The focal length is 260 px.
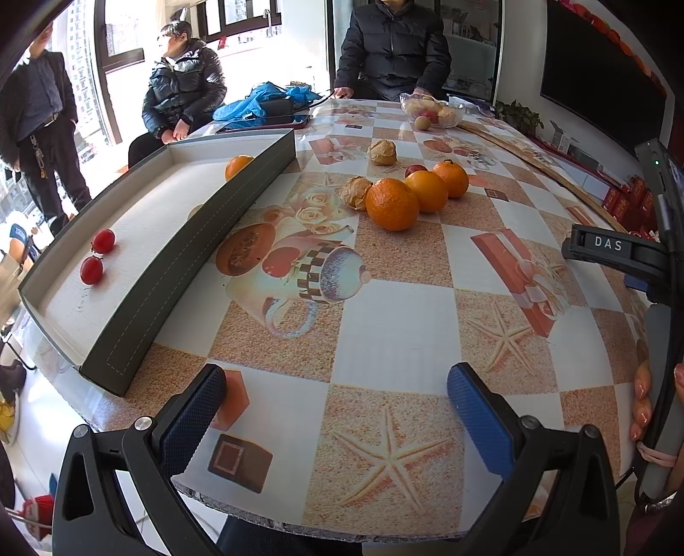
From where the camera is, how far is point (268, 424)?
100mm

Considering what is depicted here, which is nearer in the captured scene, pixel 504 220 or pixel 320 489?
pixel 320 489

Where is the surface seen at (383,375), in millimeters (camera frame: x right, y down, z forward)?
(22, 38, 114)

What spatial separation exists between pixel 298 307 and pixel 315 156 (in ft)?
0.681

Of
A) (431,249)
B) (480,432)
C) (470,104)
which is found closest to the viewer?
(480,432)

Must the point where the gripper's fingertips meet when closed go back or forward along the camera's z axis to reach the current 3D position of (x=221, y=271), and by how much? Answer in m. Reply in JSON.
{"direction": "forward", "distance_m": 0.027}

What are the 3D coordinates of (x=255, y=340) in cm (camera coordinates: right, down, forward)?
(-4.0, 2.4, 12.6)

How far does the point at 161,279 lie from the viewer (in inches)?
4.86

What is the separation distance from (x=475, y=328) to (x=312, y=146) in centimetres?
27.9

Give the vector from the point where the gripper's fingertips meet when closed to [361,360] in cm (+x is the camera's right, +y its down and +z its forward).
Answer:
(1.2, -0.3, -1.1)

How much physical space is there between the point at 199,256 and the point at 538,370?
0.711 ft

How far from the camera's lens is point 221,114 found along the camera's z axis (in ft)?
1.410

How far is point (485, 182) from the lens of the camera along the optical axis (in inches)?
9.43

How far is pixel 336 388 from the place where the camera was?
0.110 m

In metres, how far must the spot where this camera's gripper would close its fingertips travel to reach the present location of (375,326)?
0.027

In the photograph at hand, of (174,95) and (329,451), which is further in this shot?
(174,95)

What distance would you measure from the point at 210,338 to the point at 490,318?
0.154 meters

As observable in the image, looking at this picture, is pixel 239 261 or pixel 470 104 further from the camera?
pixel 470 104

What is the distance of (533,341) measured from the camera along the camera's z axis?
0.393 feet

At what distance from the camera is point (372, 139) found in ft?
1.020

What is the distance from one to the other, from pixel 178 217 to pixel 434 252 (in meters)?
0.214

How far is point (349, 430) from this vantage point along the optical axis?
3.87 inches

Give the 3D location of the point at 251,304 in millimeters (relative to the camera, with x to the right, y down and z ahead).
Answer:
(-47, 7, 140)

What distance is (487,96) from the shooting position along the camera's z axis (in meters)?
1.251

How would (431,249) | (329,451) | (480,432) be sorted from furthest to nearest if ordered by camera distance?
(431,249) → (329,451) → (480,432)

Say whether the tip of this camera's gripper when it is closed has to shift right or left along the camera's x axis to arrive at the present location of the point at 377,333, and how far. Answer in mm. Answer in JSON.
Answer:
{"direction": "right", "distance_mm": 21}

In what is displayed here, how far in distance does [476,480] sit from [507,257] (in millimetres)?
152
